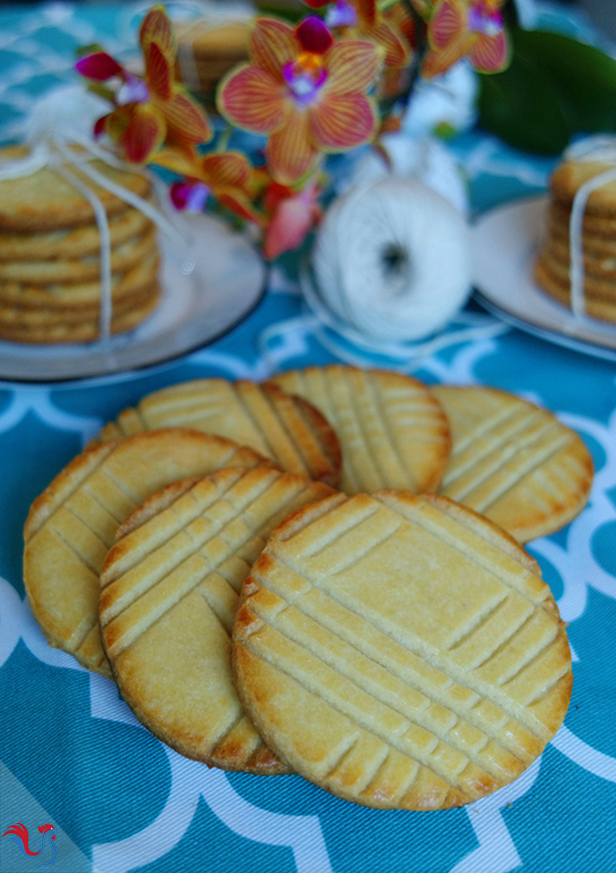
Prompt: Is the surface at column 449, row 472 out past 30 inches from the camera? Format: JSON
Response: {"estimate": false}

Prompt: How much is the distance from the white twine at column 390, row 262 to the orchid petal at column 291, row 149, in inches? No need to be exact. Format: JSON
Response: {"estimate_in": 3}

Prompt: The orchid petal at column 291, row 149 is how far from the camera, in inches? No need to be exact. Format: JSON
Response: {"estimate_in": 13}

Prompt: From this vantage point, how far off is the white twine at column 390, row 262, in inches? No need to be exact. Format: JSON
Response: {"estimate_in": 15}

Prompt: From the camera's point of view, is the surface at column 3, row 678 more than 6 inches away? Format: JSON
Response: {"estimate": true}

